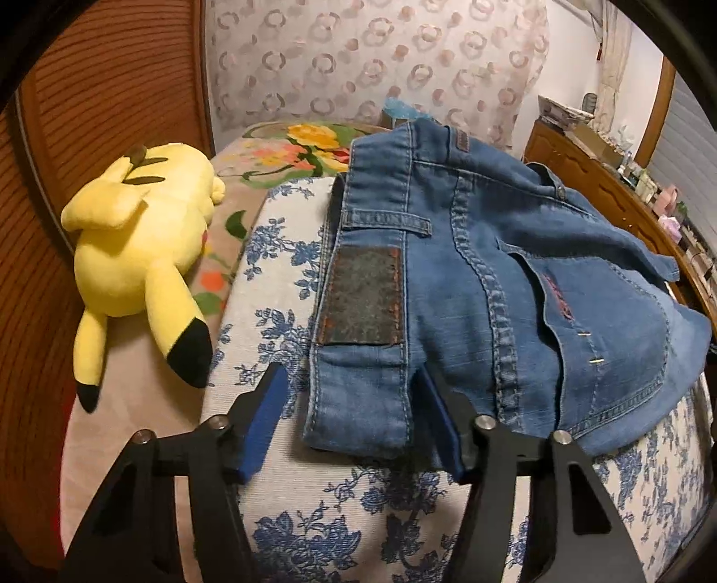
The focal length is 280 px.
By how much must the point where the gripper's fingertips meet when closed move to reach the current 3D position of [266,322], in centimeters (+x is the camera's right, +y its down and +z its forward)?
(-4.2, -2.4, 0.7)

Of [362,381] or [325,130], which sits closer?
[362,381]

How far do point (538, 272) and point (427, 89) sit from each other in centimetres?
182.2

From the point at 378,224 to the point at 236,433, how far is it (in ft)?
0.426

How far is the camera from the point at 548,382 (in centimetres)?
10.1

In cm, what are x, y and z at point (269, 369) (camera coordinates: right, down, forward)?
(-3.2, 2.7, 10.3)

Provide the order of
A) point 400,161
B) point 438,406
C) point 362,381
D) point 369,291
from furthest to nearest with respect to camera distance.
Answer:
point 400,161, point 369,291, point 362,381, point 438,406

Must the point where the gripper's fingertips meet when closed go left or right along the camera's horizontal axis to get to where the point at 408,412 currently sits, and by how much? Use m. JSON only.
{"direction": "right", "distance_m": 0.023}

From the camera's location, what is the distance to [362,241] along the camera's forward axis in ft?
0.495

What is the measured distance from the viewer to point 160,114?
0.481 metres

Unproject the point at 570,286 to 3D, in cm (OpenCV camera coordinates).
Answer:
(15.7, -1.1, 15.2)

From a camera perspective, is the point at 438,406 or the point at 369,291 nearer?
the point at 438,406

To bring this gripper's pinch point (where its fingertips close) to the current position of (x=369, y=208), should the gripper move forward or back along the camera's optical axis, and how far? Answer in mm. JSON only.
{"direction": "forward", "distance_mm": 30}

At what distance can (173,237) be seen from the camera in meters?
0.311

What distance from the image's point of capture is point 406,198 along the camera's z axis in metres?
0.163

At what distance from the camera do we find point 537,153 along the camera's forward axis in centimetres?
145.0

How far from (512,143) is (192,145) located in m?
2.023

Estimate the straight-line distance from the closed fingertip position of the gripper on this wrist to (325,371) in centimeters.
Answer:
2.6

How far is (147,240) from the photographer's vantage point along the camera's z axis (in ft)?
0.902

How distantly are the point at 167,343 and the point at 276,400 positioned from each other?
219 mm

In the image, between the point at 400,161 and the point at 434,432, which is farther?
the point at 400,161

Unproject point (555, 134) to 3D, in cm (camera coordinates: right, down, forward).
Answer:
(138.1, -112.4, 122.6)

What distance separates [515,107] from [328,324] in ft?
6.914

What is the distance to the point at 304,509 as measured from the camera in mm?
87

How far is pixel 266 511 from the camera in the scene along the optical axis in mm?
84

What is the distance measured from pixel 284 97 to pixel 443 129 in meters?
1.761

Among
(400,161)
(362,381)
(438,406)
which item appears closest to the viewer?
(438,406)
